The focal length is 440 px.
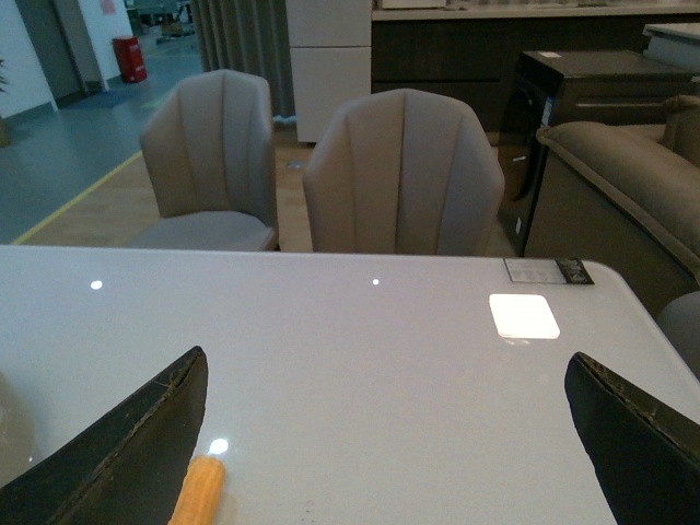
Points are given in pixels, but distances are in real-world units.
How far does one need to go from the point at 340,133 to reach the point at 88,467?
976 millimetres

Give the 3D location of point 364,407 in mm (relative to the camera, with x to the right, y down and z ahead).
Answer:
(18, 170, 529)

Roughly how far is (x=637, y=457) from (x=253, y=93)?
122.8 centimetres

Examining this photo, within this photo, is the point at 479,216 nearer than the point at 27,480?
No

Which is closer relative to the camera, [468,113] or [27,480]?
[27,480]

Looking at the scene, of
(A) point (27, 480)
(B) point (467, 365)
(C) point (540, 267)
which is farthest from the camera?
(C) point (540, 267)

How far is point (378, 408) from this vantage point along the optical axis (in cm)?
52.8

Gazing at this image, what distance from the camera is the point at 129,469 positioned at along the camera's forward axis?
0.070 meters

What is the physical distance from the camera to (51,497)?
0.195 ft

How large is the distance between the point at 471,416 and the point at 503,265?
0.372m

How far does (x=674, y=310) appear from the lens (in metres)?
0.650

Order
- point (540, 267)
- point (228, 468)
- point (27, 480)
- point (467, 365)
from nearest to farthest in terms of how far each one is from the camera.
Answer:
1. point (27, 480)
2. point (228, 468)
3. point (467, 365)
4. point (540, 267)

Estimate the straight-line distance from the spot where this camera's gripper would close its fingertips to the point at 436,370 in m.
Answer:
0.506

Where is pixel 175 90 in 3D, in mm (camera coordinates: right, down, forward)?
(-489, -497, 1211)

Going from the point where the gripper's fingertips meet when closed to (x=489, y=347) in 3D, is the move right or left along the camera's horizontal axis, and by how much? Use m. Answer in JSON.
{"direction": "right", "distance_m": 0.190}

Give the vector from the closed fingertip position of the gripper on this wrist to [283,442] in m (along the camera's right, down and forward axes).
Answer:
(-0.082, 0.172, 0.384)

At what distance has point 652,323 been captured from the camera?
66.1 centimetres

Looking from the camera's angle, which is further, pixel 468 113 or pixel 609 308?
pixel 468 113

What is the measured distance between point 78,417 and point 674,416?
0.592m

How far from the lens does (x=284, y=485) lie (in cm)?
43.9

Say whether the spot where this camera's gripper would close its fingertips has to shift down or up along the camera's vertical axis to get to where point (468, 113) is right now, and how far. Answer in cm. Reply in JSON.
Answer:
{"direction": "up", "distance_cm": 36.9}

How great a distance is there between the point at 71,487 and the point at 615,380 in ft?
0.319

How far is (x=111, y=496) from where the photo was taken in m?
0.066

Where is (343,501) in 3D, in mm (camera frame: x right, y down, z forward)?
(-6, 231, 428)

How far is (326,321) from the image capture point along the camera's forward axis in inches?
26.33

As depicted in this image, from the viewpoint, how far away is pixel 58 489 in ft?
0.199

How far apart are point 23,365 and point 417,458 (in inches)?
20.97
